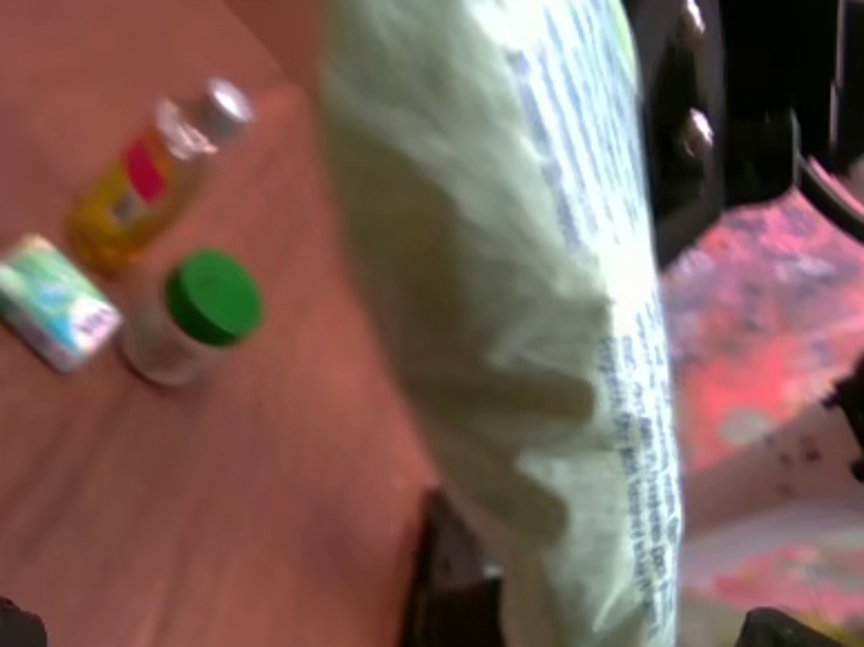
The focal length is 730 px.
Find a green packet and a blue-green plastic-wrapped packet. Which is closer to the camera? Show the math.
Green packet: at (43, 295), depth ≈ 43.7 cm
Blue-green plastic-wrapped packet: at (483, 157), depth ≈ 8.1 cm
Comparison: 8.1 < 43.7
Closer: blue-green plastic-wrapped packet
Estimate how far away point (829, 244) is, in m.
0.830
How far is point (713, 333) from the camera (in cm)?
92.6
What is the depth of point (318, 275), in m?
0.727
